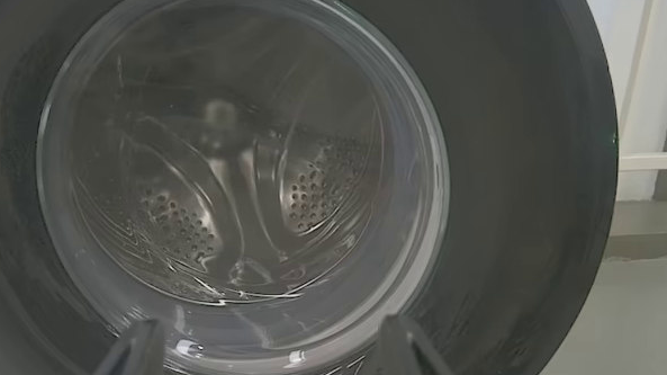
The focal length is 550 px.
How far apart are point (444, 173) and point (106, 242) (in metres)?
0.287

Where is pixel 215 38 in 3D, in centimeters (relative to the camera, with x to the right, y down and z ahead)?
(-8.9, -11.0, 42.9)

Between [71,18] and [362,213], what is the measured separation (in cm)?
27.8

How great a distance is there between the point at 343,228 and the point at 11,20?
11.96 inches

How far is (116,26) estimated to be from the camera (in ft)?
1.297

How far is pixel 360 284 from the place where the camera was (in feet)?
1.655

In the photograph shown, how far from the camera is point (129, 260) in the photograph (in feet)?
1.493

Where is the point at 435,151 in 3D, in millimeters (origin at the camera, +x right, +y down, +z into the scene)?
(82, -27, 468)

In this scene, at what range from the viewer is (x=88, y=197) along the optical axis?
1.424 feet

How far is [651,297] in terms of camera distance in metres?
1.375

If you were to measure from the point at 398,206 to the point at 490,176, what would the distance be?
0.273 feet

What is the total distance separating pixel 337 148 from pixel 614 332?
3.253ft

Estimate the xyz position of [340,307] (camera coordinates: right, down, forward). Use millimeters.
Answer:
(7, 112, 500)

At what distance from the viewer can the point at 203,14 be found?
416 mm

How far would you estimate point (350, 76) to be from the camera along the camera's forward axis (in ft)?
1.499

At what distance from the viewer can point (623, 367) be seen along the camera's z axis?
1073 mm

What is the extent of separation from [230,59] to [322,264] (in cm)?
19.7

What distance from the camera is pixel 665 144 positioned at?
1573 mm
